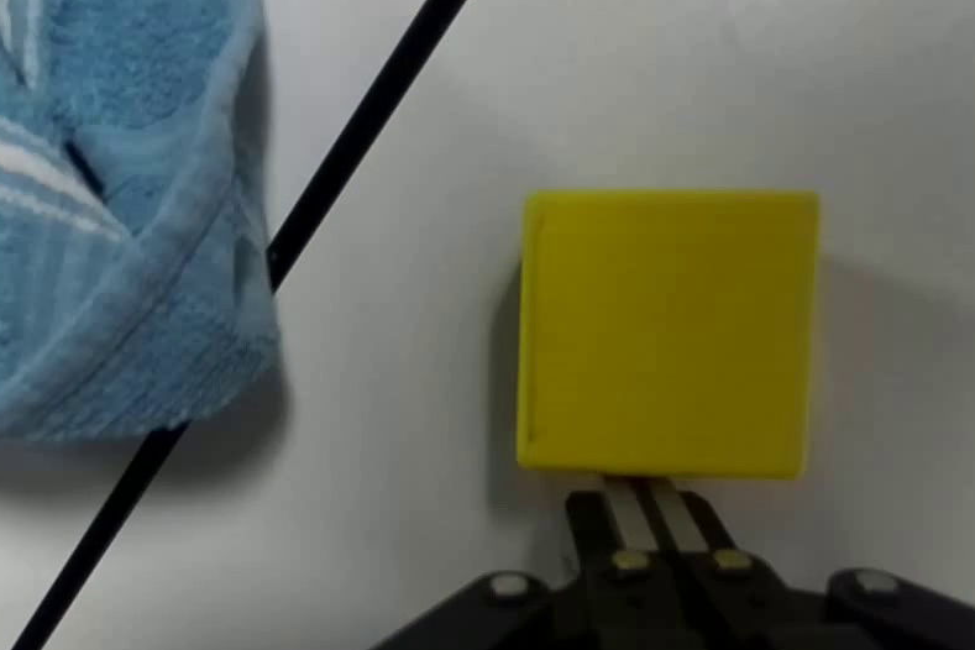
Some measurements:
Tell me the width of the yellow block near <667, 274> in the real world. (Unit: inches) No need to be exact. I'd estimate 2 in.
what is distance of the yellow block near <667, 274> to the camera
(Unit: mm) Around 148 mm.
